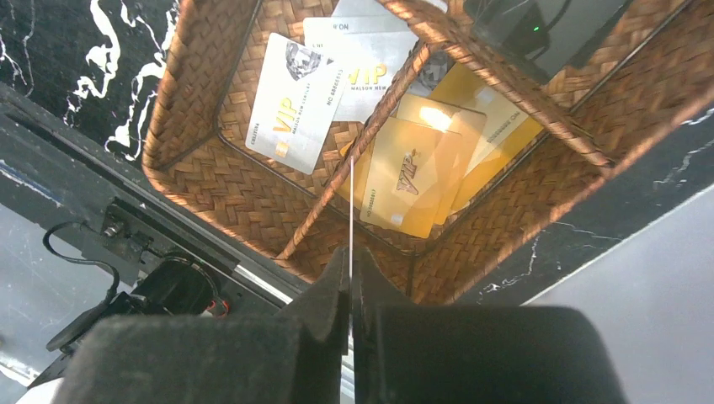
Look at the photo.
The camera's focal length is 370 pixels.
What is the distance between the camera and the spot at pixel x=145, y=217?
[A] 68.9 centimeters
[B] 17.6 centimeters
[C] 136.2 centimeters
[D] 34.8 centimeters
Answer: [D] 34.8 centimeters
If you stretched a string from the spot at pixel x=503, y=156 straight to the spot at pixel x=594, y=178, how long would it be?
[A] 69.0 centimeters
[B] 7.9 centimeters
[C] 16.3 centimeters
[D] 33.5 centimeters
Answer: [B] 7.9 centimeters
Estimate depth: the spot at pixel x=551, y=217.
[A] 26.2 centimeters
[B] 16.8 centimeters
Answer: [B] 16.8 centimeters
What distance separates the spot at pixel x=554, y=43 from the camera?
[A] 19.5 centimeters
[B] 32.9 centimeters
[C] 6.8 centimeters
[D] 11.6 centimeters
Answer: [A] 19.5 centimeters
